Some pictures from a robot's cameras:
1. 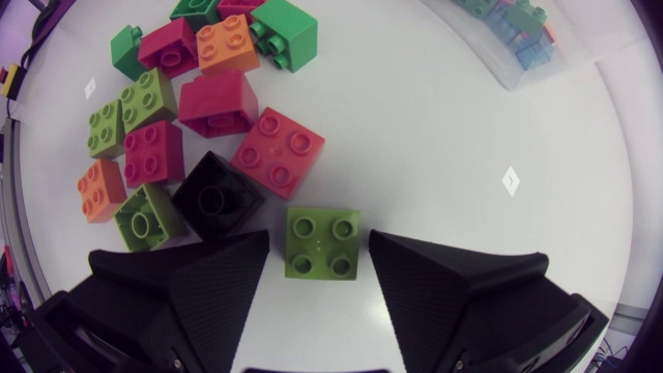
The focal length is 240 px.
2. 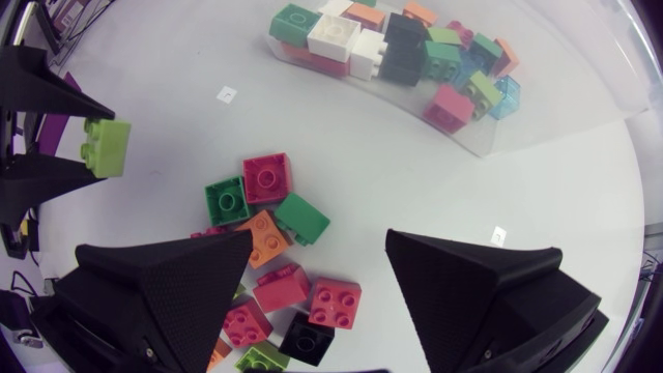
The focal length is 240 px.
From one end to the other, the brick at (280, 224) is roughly 32 millimeters.
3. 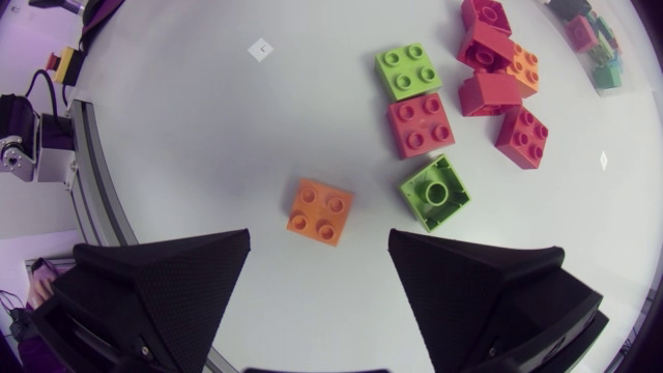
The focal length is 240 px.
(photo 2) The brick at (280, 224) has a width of 21 millimeters.
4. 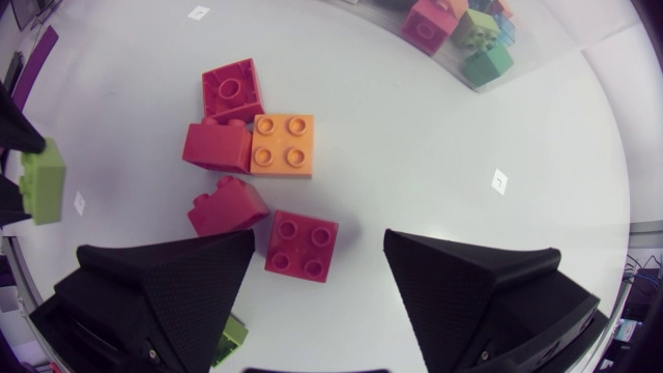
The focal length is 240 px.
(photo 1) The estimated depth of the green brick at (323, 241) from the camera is 97 millimeters.
